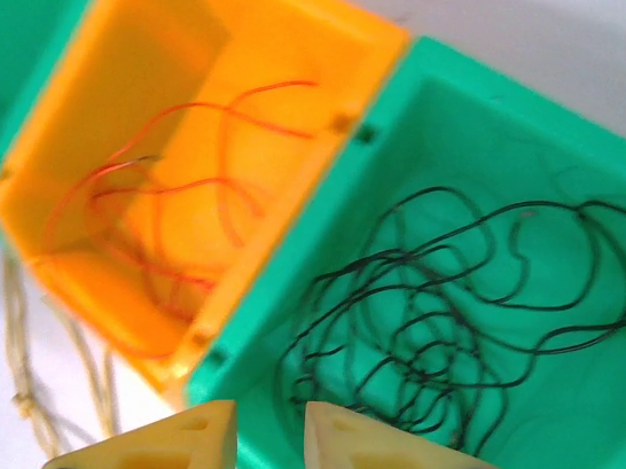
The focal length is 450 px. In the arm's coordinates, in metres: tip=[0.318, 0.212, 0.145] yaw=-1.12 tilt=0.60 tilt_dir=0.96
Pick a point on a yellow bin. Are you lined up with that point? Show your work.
Yellow bin: at (194, 112)
Spot straight below the gripper: (353, 345)
Offset right in the image ~ -0.085 m
Offset up in the image ~ 0.122 m
Image right, in the arm's axes = (cos(yaw), sin(yaw)) = (cos(-1.12), sin(-1.12)) = (0.436, -0.900)
Image up, in the arm's axes = (-sin(yaw), cos(yaw)) = (0.900, 0.436)
Move = offset right * image right + offset up * image up = -0.085 * (0.436, -0.900) + 0.122 * (0.900, 0.436) = (0.073, 0.130) m
New position = tip + move = (0.318, 0.212) + (0.073, 0.130) = (0.391, 0.342) m
Distance to move = sqrt(0.073**2 + 0.130**2) = 0.149 m
Lined up (within 0.02 m)? 0.149 >= 0.02, so no
